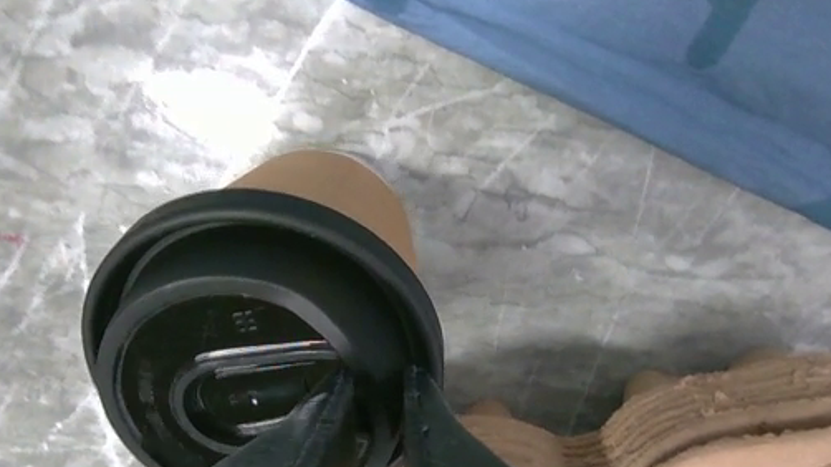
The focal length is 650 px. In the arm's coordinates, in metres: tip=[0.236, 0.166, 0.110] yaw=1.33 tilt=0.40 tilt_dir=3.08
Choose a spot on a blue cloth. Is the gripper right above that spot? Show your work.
Blue cloth: pixel (777, 83)
Where the gripper would land: (378, 383)
Error right in the picture ≈ 0.116 m
Error up in the picture ≈ 0.052 m
Picture right, in the arm's axes = (cos(yaw), sin(yaw)) = (cos(1.33), sin(1.33)) = (0.238, 0.971)
Picture up, in the arm's axes = (-sin(yaw), cos(yaw)) = (-0.971, 0.238)
Move = error right · picture right + error up · picture up = 0.116 · (0.238, 0.971) + 0.052 · (-0.971, 0.238) = (-0.023, 0.125) m
Goal = tip + move = (0.236, 0.166) + (-0.023, 0.125) = (0.213, 0.291) m
Distance to move = √((-0.023)² + 0.125²) = 0.127 m
Lined up (within 0.02 m)? 0.127 ≥ 0.02, so no
